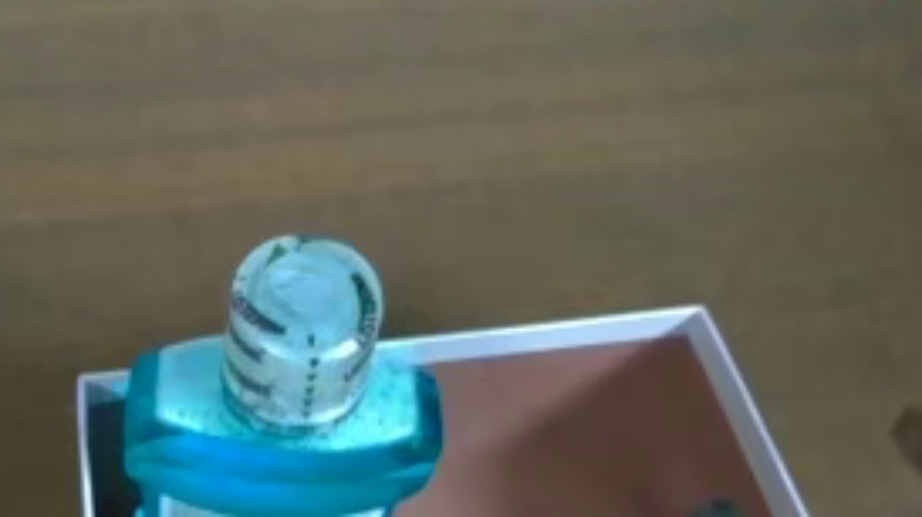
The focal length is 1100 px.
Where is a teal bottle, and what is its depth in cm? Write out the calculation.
Position in the image: (285, 437)
Edges: (126, 435), (440, 435)
Apparent span = 440 - 126 = 314 px
Actual span ≈ 7.5 cm
Depth = focal length * actual span / apparent span = 1100 * 7.5 / 314 = 26.3 cm
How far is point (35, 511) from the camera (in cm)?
37.0
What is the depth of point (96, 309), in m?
0.426
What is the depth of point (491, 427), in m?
0.379
